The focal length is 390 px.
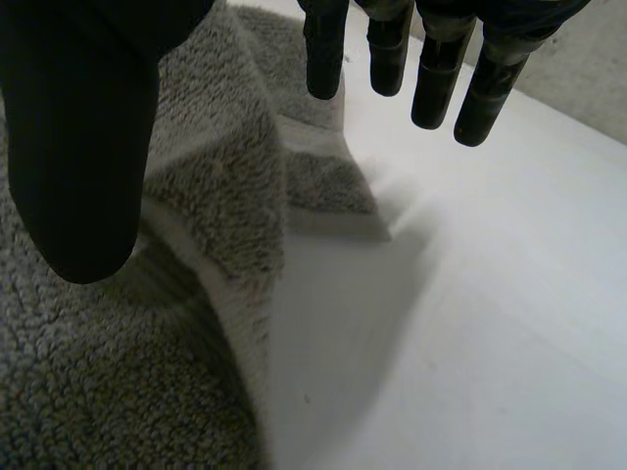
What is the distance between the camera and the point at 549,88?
578 mm

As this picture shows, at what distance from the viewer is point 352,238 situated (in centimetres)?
35.0

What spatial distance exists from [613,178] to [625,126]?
0.398 feet

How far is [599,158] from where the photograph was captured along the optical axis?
0.512 m

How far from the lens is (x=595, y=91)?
1.804 ft

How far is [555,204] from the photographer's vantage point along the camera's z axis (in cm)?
43.6

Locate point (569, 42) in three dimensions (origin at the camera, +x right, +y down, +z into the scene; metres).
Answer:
(0.370, -0.270, 0.544)

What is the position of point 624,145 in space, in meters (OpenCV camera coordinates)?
(0.453, -0.125, 0.551)

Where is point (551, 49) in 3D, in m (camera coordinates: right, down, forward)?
(0.352, -0.267, 0.558)

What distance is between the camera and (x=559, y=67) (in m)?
0.561

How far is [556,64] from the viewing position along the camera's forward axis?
0.562 m

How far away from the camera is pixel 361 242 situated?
350 mm

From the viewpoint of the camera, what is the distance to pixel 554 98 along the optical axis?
579mm
